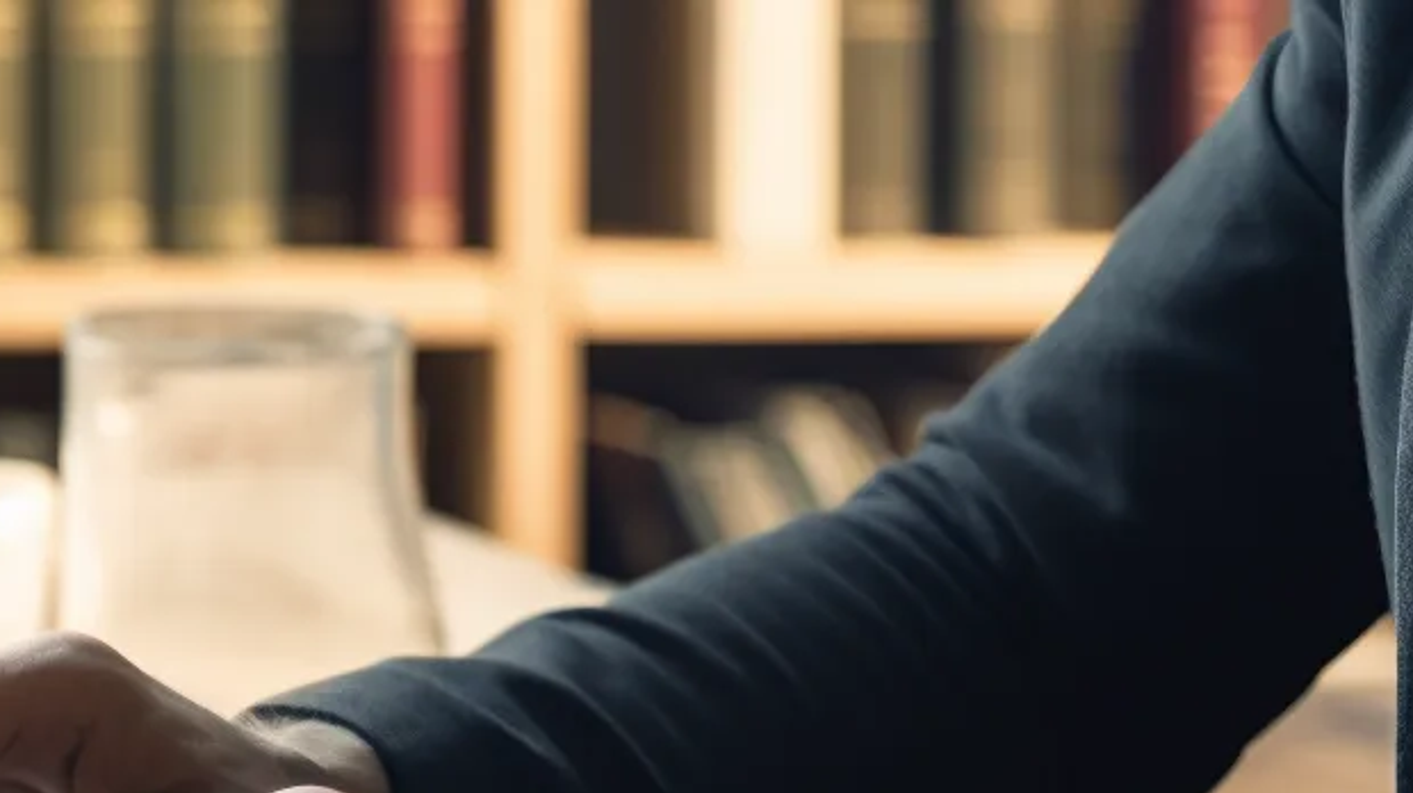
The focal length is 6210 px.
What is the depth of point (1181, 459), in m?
1.54
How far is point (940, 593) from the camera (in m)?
1.53
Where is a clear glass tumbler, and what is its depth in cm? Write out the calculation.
Position in the image: (242, 495)
Edges: (165, 308), (320, 675)
Apparent size = sqrt((320 - 165)^2 + (675 - 308)^2) = 398 px
Real size: about 11.6 cm
Depth = focal length * real size / apparent size = 6210 * 11.6 / 398 = 181.0 cm
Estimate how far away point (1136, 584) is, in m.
1.55
